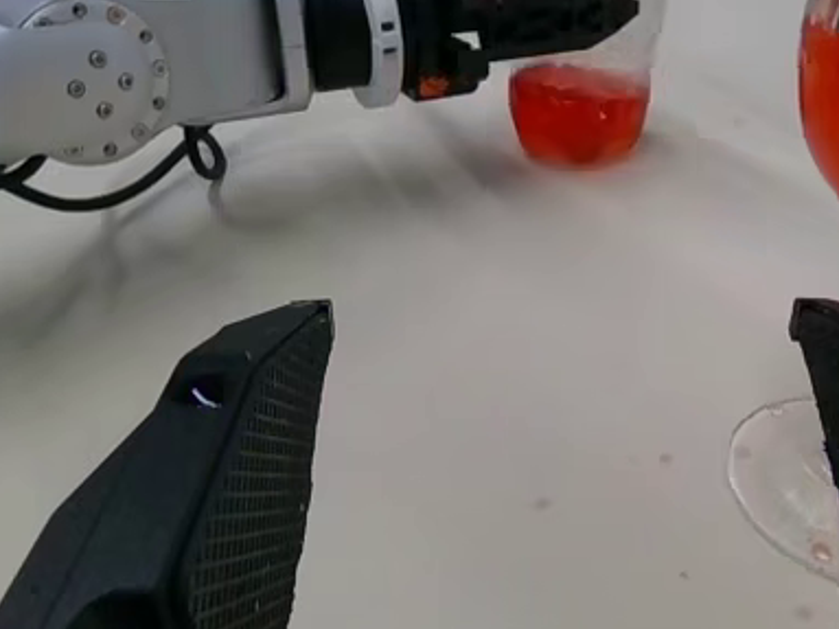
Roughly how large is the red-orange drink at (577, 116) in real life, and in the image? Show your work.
Actual size ≈ 6.2 cm
Edges: (511, 105), (640, 127)
Apparent size = √((640 - 511)² + (127 - 105)²) = 131 px
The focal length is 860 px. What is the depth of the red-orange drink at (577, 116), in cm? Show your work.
Depth = focal length × actual size / apparent size = 860 × 6.2 / 131 = 40.7 cm
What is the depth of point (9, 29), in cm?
27.8
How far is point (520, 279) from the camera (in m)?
0.33
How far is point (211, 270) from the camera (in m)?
0.34
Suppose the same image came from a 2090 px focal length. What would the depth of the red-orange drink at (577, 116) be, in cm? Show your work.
Depth = focal length × actual size / apparent size = 2090 × 6.2 / 131 = 98.9 cm
